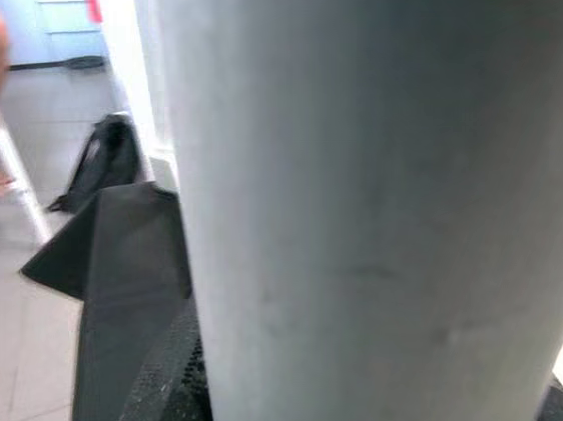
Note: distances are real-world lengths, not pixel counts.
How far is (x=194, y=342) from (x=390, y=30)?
0.06 m

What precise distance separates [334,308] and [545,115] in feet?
0.10

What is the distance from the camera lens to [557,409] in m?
0.06

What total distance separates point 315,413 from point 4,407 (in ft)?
3.41

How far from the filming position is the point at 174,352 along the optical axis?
0.07 meters

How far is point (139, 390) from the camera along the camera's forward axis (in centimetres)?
6.1

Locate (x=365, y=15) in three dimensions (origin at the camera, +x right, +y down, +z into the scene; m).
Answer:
(0.007, -0.017, 0.035)

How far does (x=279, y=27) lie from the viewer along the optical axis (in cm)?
3.8

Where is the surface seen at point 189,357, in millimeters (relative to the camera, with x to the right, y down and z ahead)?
(-15, 24, 65)

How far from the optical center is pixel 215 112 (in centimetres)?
4.5

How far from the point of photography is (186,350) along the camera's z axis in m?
0.07

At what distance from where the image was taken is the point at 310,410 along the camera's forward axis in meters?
0.05

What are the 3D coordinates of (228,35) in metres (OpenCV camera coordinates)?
(-0.005, -0.018, 0.041)

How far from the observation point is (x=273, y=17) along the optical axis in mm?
38

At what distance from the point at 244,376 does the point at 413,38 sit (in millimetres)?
48

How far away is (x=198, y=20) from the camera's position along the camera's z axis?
4.2cm

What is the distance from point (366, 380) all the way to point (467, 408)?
0.053 feet
